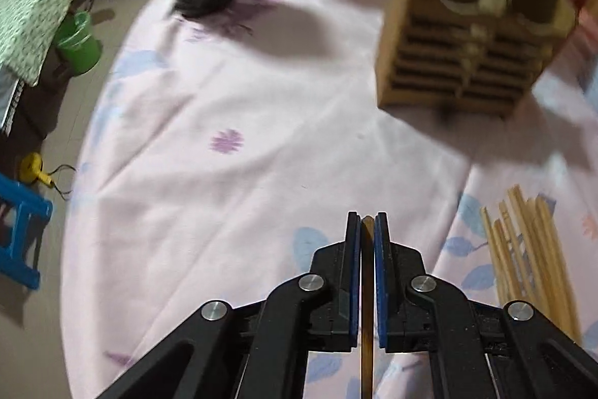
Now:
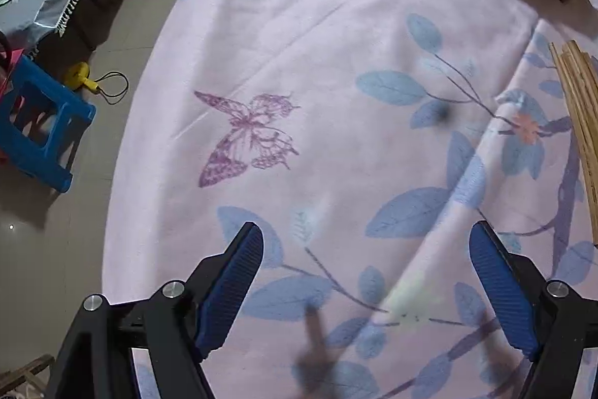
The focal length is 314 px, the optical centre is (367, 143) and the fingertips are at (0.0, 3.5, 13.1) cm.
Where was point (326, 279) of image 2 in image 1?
out of view
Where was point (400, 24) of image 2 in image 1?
[284, 250]
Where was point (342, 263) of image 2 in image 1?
out of view
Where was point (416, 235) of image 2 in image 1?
out of view
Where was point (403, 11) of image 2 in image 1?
[289, 226]
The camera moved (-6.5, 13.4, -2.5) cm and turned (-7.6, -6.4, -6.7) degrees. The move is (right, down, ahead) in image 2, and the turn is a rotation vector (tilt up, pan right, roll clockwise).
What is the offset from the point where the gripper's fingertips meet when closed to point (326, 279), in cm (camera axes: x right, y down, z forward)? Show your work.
Same point in image 1: out of view, so can't triangulate
Estimated depth: about 15.3 cm
Right of the camera: about -2.2 cm
Down from the camera: about 7.1 cm
Offset = (right, down, depth) - fingertips = (-2.2, 7.1, 15.3) - (0.0, 3.5, 13.1) = (-2.2, 3.6, 2.2) cm
Is that point where the fingertips would close? no
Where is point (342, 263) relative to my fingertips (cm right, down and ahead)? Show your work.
Same point in image 1: out of view, so can't triangulate
Estimated depth: about 15.8 cm
Right of the camera: about -1.3 cm
Down from the camera: about 6.3 cm
Offset = (right, down, depth) - fingertips = (-1.3, 6.3, 15.8) - (0.0, 3.5, 13.1) = (-1.3, 2.8, 2.7) cm
Is that point where the fingertips would close? no
